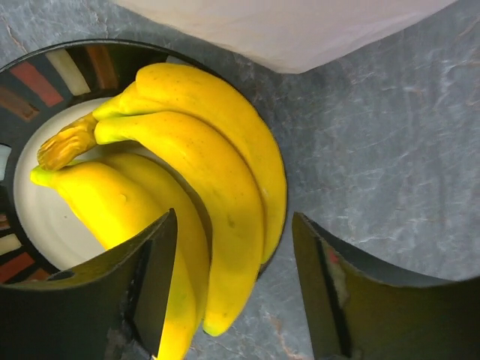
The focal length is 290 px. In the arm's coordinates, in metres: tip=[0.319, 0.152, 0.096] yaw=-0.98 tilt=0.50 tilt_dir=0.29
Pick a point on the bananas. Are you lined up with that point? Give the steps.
Bananas: pixel (213, 172)
Going straight down, the gripper lands at: (234, 221)
Gap right in the image ≈ -0.010 m
Gap up in the image ≈ 0.027 m
Image right, in the arm's axes = (cos(yaw), sin(yaw)) = (cos(-0.98), sin(-0.98)) = (0.557, -0.830)
Image up, in the arm's axes = (-sin(yaw), cos(yaw)) = (0.830, 0.557)
Move = gap right × image right + gap up × image up = -0.010 × (0.557, -0.830) + 0.027 × (0.830, 0.557) = (0.017, 0.023) m
New position = tip + move = (0.319, 0.152) + (0.017, 0.023) = (0.336, 0.175) m
Length of the move = √(0.017² + 0.023²) = 0.029 m
Lined up (within 0.02 m)? 0.029 ≥ 0.02, so no
